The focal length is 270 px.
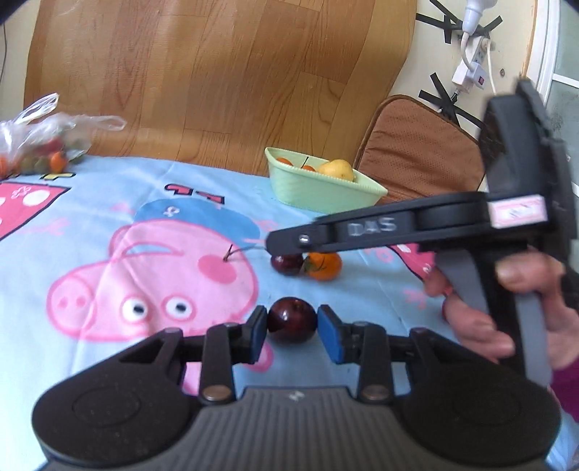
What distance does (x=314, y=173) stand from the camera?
0.32 metres

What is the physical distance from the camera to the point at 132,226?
0.708 ft

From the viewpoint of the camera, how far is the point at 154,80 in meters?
0.35

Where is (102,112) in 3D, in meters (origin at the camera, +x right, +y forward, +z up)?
(-0.358, 0.355, 0.252)

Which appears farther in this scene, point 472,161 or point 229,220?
point 472,161

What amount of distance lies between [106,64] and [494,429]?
23.35 inches

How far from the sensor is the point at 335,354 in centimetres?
10.8

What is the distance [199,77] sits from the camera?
36.5 cm

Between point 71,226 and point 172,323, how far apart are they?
153 mm

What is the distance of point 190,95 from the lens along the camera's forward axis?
1.255ft

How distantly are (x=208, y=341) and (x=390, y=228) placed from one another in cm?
8.9

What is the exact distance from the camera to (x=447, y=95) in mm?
449

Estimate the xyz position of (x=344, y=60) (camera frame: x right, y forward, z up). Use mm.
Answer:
(83, 378, 325)

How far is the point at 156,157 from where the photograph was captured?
1.314ft

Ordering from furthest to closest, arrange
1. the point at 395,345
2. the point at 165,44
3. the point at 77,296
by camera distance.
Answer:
the point at 165,44
the point at 77,296
the point at 395,345

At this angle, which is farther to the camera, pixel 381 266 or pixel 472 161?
pixel 472 161

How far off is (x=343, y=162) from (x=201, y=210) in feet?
0.86

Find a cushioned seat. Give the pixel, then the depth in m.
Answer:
(416, 145), 0.492 m
